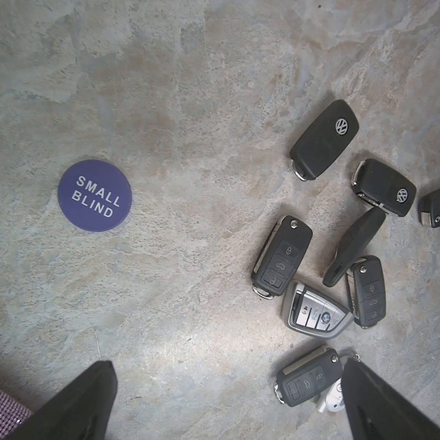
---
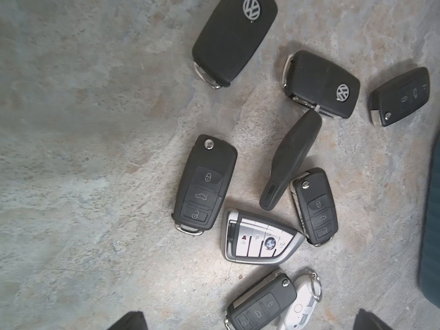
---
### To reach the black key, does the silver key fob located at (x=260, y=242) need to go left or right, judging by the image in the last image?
right

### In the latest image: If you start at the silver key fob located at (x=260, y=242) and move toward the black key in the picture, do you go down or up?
up

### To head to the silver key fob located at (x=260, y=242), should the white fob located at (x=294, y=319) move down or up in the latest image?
up

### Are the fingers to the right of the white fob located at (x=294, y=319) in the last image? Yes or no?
no

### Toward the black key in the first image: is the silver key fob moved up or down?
up

